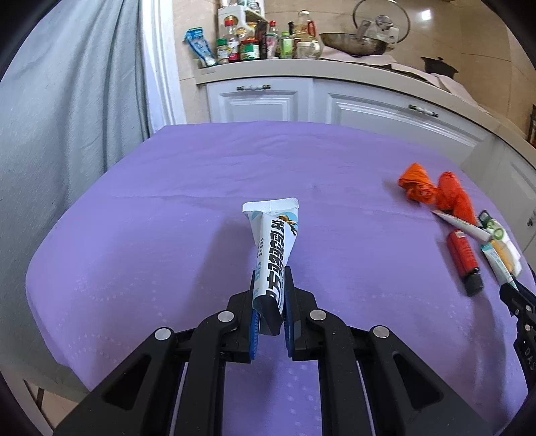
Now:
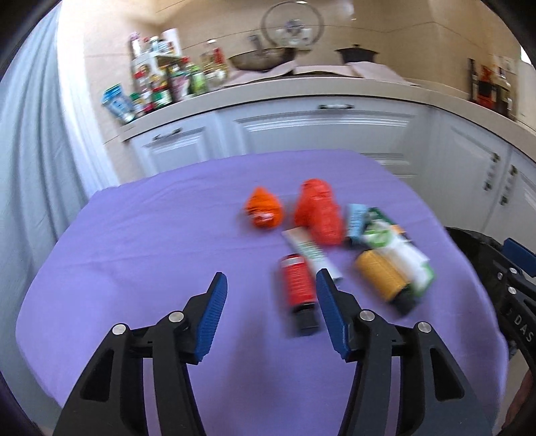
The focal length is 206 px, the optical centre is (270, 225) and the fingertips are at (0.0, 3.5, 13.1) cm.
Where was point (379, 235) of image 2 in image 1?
[495, 231]
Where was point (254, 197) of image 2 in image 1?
[410, 171]
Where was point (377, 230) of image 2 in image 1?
[494, 227]
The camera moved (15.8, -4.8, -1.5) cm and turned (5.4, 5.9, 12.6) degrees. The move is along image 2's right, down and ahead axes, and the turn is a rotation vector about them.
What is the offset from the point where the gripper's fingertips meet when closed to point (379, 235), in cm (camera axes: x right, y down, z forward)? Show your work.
Same point in image 1: (495, 231)
Lens distortion: too large to triangulate
Depth by eye: about 17.9 cm
Right of the camera: about 10.5 cm
Down from the camera: about 1.0 cm
From the fingertips = (right, down, depth) - fingertips = (10.5, 1.0, 17.9) - (0.0, 3.5, 13.1) = (10.5, -2.5, 4.8) cm
Between the fingers? no
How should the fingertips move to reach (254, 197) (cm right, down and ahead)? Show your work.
Same point in image 1: (410, 171)
Lens distortion: too large to triangulate
Depth by eye: about 24.6 cm
Right of the camera = (x - centre x) * depth / focal length = (254 - 270) * 24.6 / 206 = -1.9 cm
Down from the camera = (y - centre y) * depth / focal length = (197 - 225) * 24.6 / 206 = -3.3 cm
From the fingertips = (right, down, depth) - fingertips = (-1.9, -3.3, 24.6) - (0.0, 3.5, 13.1) = (-1.9, -6.8, 11.5) cm
Between the fingers? no
